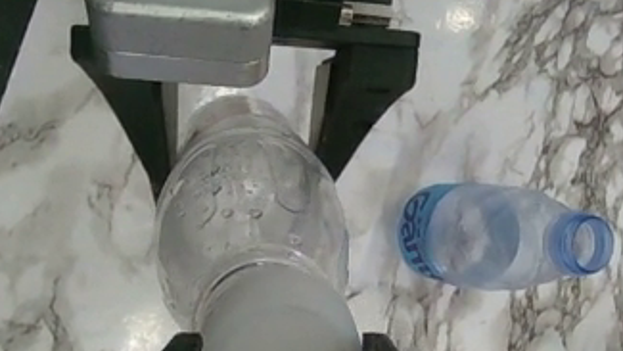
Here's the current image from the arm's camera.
Operator: Suppose the camera were aimed squarely at the blue-labelled bottle @ (470, 236). Which way, right or left, should it pan to center the white cap @ (282, 344)?
Robot: left
Operator: With a depth crop keeping only points closer than some threshold, which of the blue-labelled bottle @ (470, 236) or the white cap @ (282, 344) could be kept while the other is removed?
Robot: the white cap
Operator: Scanning sideways across the image, starting from which edge, right or left, would the blue-labelled bottle @ (470, 236) turn up later?
Robot: left
Operator: Rebuilding this photo as paper cutout layers, should the white cap @ (282, 344) be placed behind the blue-labelled bottle @ (470, 236)?
Robot: no
